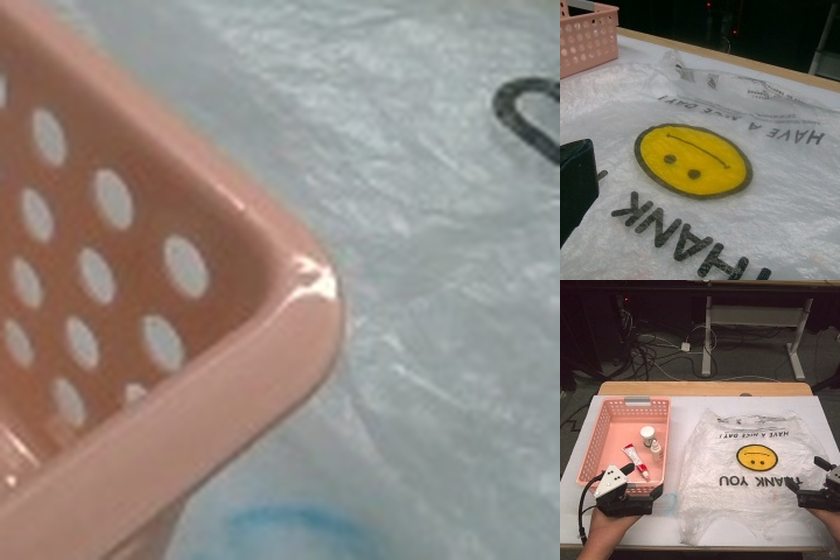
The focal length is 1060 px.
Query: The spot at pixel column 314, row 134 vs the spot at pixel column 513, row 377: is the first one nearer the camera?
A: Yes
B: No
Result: B: No
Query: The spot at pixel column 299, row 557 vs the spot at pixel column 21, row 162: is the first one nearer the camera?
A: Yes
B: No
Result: B: No
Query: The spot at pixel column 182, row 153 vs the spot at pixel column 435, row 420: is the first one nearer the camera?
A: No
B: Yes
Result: B: Yes
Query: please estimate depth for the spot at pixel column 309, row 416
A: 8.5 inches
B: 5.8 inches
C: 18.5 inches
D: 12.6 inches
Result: A: 8.5 inches
